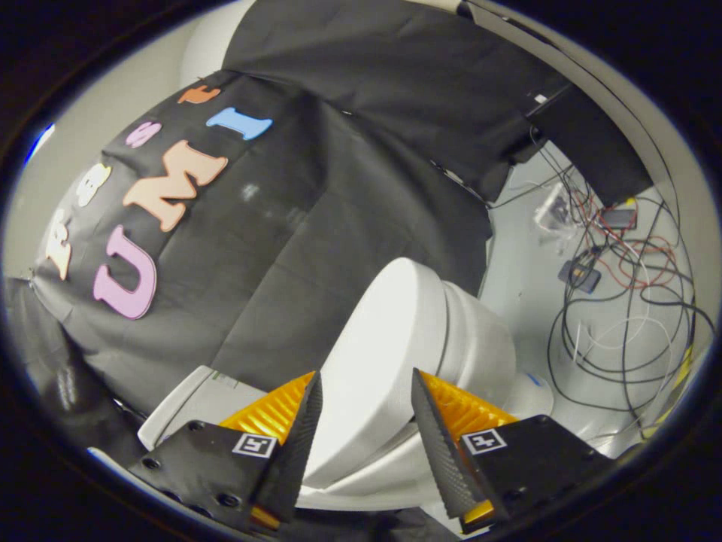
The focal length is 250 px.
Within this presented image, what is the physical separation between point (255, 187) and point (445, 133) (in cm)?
67.1

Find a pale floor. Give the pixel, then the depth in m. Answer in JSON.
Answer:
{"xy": [529, 248], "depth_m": 0.539}

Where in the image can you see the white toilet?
[477, 354]

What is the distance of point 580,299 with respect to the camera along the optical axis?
32.1 cm

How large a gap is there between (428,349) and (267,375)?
1.958ft

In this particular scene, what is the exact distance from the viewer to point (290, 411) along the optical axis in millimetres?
91

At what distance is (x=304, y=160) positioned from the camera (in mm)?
720

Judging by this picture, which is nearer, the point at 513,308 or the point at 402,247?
the point at 513,308

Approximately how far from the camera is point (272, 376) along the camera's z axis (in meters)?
0.589

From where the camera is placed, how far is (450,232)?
0.808 m

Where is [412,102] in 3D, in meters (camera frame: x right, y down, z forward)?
(0.172, -0.684, 0.659)

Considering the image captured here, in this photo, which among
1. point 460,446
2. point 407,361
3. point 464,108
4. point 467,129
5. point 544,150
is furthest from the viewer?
point 467,129

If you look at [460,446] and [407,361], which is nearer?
[460,446]

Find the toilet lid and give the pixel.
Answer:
(386,354)

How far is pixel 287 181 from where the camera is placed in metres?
0.693

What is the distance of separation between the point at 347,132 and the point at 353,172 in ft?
0.697

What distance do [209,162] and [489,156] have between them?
3.082 feet

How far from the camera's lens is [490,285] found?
2.222 feet

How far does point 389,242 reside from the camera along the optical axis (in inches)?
30.21

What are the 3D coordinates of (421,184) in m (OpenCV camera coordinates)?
(0.219, -0.365, 0.836)
